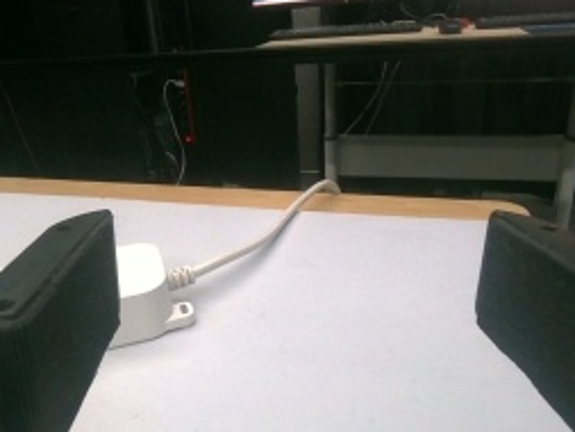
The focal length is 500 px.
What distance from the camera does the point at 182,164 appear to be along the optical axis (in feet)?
7.48

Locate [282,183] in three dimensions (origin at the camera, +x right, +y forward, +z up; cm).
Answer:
(-2.7, 229.3, 15.3)

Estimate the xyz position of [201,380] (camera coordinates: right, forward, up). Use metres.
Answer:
(-0.044, 0.248, -0.083)

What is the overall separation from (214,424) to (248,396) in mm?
22

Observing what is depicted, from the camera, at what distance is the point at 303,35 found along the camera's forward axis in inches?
60.79

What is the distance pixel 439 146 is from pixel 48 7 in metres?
1.45

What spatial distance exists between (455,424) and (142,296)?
6.51 inches

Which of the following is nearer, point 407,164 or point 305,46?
point 305,46

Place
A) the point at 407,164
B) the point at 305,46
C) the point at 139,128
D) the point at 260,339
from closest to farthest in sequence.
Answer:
1. the point at 260,339
2. the point at 305,46
3. the point at 139,128
4. the point at 407,164

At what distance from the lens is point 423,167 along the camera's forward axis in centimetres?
191.6

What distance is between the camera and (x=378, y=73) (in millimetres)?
2122

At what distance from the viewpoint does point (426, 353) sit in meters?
0.27

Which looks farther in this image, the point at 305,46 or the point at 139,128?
the point at 139,128

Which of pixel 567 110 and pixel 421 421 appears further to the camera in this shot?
pixel 567 110

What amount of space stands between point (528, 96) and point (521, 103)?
34mm

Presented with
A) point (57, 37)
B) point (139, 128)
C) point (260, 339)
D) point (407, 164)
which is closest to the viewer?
point (260, 339)

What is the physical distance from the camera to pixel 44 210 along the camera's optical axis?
478 mm

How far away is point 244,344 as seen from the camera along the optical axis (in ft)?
0.90

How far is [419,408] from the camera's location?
229 mm

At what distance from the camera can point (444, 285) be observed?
0.33 meters

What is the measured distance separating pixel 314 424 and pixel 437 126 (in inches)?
82.51

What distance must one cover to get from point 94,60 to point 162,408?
1.26m

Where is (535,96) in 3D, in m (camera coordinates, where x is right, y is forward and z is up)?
(0.977, 2.041, 0.476)
